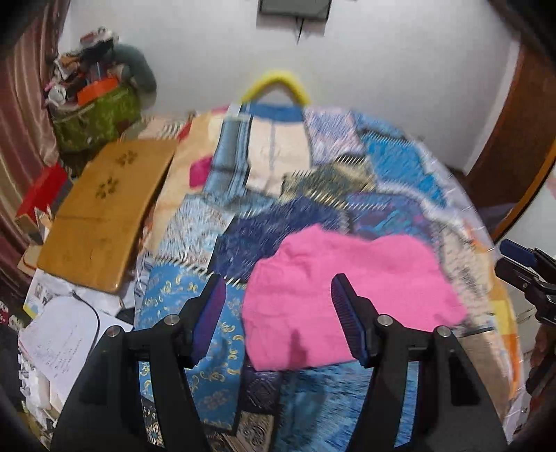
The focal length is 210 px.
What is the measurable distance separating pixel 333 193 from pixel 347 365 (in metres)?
0.322

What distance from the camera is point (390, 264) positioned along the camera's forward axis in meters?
0.253

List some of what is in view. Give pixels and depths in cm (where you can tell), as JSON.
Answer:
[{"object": "wooden lap table", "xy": [104, 215], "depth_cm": 38.2}, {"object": "yellow arch", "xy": [276, 81], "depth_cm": 115.8}, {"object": "green bag", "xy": [94, 114]}, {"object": "patchwork bedspread", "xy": [278, 167], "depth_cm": 53.0}, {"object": "door", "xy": [514, 138]}, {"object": "folded pink garment", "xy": [312, 295], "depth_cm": 22.6}]

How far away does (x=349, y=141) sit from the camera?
1.922 ft

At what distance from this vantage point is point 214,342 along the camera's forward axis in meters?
0.230

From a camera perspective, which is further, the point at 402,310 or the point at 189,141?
the point at 189,141

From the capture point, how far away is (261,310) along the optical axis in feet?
0.706

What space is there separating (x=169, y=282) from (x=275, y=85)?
135.0cm

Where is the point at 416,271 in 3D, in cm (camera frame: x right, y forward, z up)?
(19.1, 24.7, -6.4)

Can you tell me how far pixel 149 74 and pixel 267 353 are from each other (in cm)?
155.7

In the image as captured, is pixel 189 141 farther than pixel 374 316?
Yes

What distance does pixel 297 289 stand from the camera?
0.233 metres

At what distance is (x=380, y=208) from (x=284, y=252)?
0.236 meters

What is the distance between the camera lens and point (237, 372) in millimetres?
201

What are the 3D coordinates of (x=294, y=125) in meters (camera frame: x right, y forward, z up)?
(0.048, 0.608, 0.304)

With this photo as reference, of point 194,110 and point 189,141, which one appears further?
point 194,110

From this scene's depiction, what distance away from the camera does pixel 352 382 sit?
169 mm

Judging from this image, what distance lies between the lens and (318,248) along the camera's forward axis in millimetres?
269
